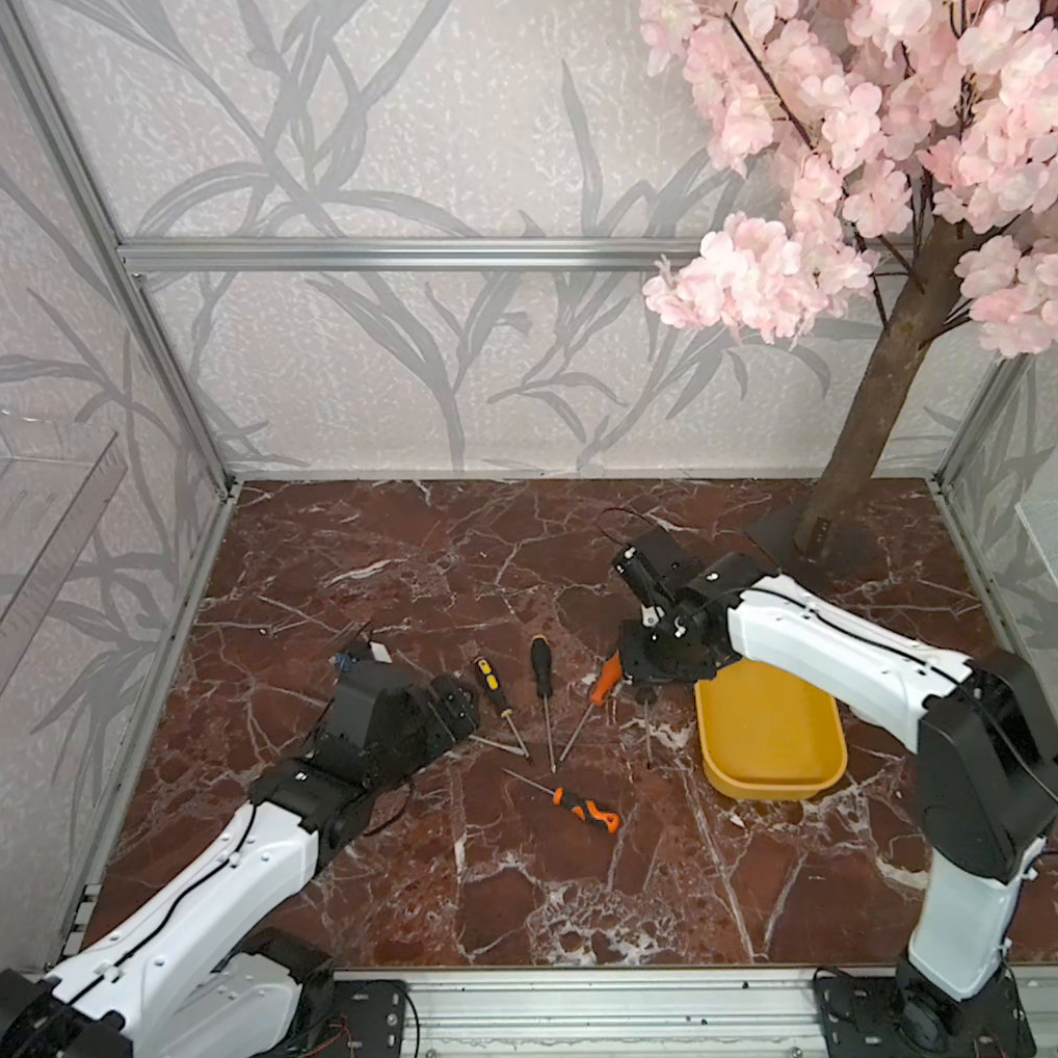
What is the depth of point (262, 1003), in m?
0.596
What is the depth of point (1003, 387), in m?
1.097
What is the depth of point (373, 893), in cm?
83.0
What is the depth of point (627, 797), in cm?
90.0
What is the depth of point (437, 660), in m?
1.018
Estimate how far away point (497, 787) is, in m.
0.904
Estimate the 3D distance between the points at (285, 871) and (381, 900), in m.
0.315
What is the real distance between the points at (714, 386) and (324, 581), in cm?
64.2
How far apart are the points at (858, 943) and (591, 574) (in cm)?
55.3
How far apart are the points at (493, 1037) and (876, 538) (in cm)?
83.7
